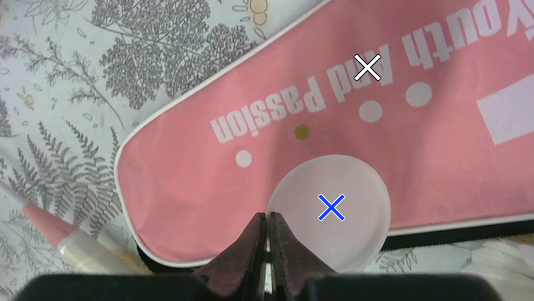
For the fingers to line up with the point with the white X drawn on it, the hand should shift 5.0 centimetres to the right.
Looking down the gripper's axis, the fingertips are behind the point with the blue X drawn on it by 0.7 centimetres.
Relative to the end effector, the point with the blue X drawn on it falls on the right.
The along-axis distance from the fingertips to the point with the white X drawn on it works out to 6.6 centimetres.
